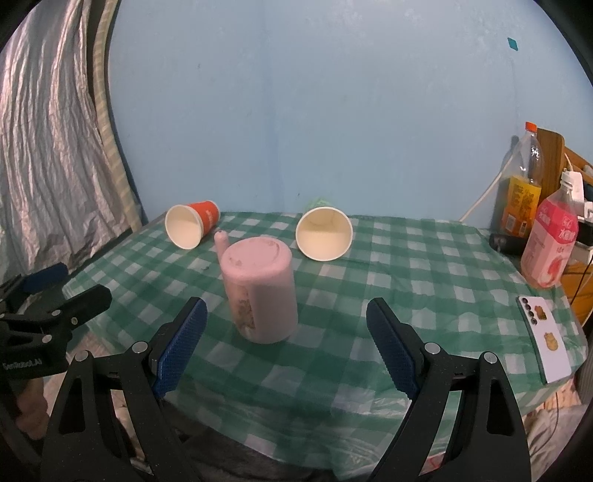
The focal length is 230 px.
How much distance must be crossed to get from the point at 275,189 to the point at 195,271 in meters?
0.260

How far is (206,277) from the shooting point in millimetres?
336

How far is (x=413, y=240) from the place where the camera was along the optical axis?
386 mm

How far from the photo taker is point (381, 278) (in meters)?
0.305

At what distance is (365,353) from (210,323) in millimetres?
181

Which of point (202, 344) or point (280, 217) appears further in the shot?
point (280, 217)

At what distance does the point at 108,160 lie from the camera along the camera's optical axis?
1.699 feet

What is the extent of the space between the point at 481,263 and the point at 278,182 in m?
0.447

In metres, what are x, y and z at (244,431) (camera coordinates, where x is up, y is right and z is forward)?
(-0.161, -0.037, 0.142)

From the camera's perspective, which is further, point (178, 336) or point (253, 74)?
point (253, 74)

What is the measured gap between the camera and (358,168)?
43.4 cm

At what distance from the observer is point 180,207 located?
39.0cm

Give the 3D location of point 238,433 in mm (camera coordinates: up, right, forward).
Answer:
(-163, -42, 139)

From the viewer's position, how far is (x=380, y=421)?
138 millimetres

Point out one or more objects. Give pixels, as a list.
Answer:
- orange paper cup (191, 224)
- phone (543, 341)

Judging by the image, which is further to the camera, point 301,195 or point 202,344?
point 301,195

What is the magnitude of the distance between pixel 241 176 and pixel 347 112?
0.909ft

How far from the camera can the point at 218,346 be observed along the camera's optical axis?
22.5 cm
